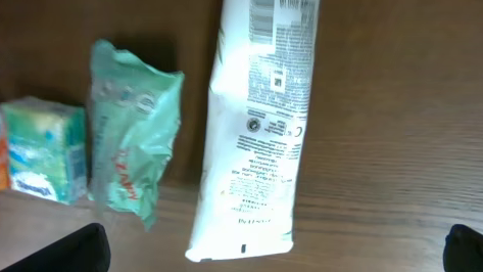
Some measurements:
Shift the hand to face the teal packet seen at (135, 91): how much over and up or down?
left: 0.086 metres, up: 0.002 metres
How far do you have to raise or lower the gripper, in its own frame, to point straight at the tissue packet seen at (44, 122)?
down: 0.027 metres
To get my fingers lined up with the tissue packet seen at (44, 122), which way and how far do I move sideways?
left: 0.164 metres
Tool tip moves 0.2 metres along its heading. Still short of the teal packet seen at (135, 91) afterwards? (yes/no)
no
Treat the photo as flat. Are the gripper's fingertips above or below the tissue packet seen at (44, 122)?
below
